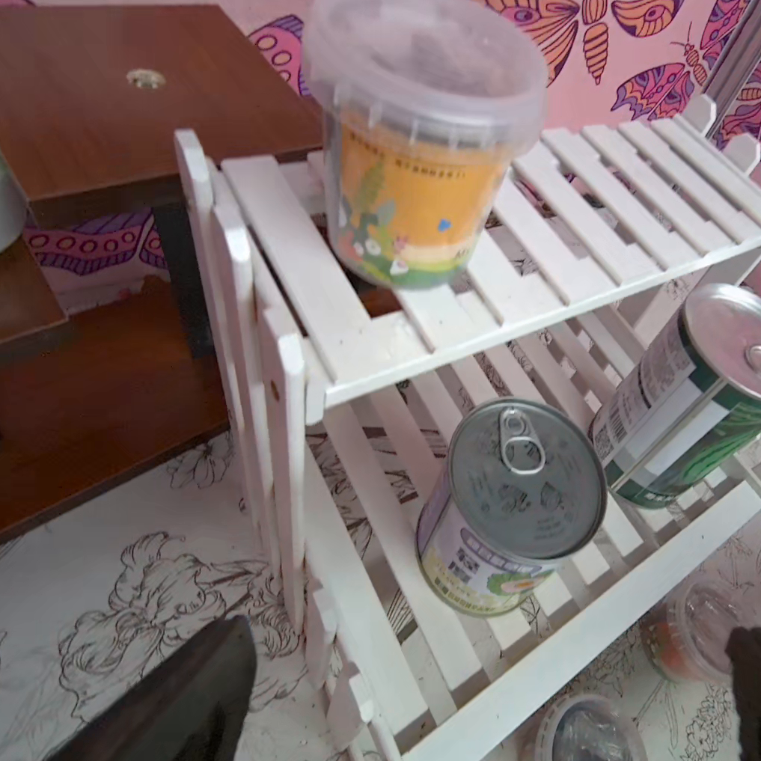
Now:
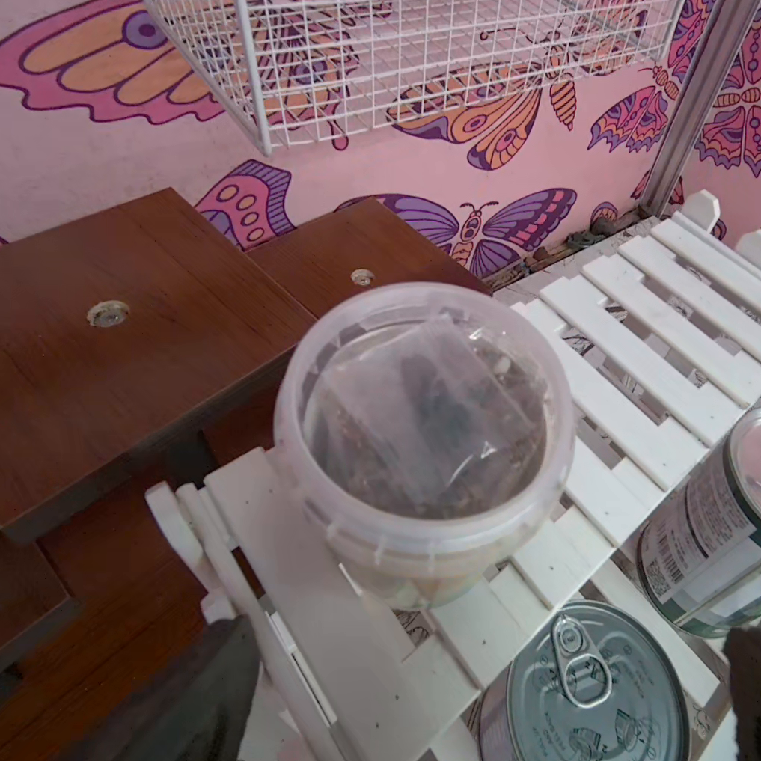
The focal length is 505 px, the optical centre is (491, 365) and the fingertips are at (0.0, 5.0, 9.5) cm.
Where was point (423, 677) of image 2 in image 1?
[385, 337]
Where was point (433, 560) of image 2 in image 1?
[415, 136]
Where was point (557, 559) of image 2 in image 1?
[516, 293]
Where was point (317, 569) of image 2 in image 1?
[307, 237]
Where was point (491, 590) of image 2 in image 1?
[456, 298]
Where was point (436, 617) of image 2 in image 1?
[404, 298]
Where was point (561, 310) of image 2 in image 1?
[559, 152]
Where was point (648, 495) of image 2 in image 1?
[605, 284]
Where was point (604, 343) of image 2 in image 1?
[591, 182]
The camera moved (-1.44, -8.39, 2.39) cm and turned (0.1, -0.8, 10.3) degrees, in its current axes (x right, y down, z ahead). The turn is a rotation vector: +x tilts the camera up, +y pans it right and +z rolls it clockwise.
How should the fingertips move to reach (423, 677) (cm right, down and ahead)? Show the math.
In image 1: (385, 337)
Lens distortion: small
Without the rotation = (385, 337) rotated by (-0.1, 0.8, -10.3) degrees = (389, 357)
Disparity in y = 357 - 677 = -320 px
Pixels from centre = 357 - 365 = -8 px
Depth = (focal length * move down - pixels from centre * move ahead) / disparity = (505 * (-8.39) - (-8) * 2.39) / (-320) = (-4236.95 - (-19.12)) / (-320) = -4217.83 / (-320) = 13.2 cm
Right of the camera: about -1.8 cm
Down from the camera: about 7.6 cm
From the fingertips = (right, down, depth) - fingertips = (-1.8, 7.6, 13.2) - (0.0, 5.0, 9.5) = (-1.8, 2.6, 3.7) cm
If I closed now, would that point be between the fingertips? no
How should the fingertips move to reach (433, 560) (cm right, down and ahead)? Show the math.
In image 1: (415, 136)
Lens distortion: small
Without the rotation = (415, 136) rotated by (-0.1, 0.8, -10.3) degrees = (383, 154)
Disparity in y = 154 - 560 = -406 px
Pixels from centre = 154 - 365 = -211 px
Depth = (focal length * move down - pixels from centre * move ahead) / disparity = (505 * (-8.39) - (-211) * 2.39) / (-406) = (-4236.95 - (-504.29)) / (-406) = -3732.66 / (-406) = 9.2 cm
Right of the camera: about -1.1 cm
Down from the camera: about 3.3 cm
From the fingertips = (right, down, depth) - fingertips = (-1.1, 3.3, 9.2) - (0.0, 5.0, 9.5) = (-1.1, -1.7, -0.3) cm
If I closed now, would that point be between the fingertips? maybe
